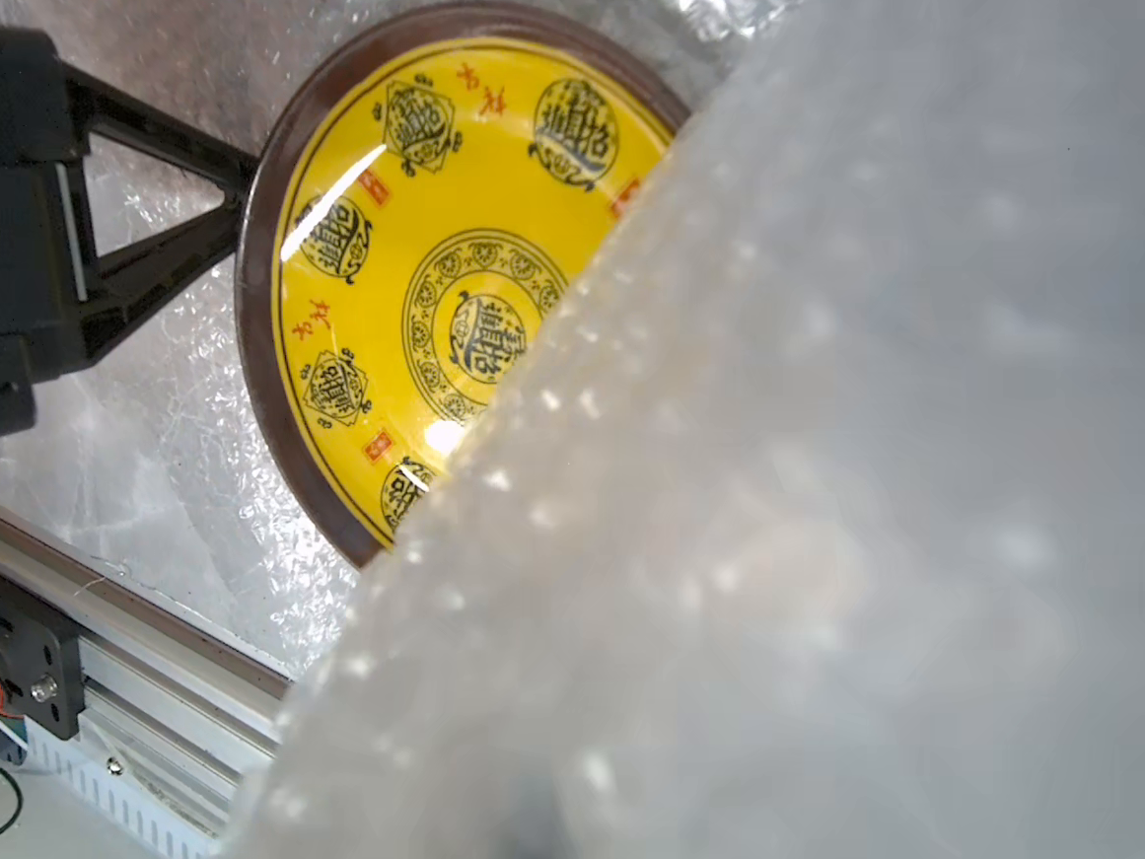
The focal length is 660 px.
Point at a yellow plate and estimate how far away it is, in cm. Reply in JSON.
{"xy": [464, 152], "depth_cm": 17.3}
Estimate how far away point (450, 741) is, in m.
0.092
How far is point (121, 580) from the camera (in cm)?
30.7
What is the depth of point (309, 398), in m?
0.204
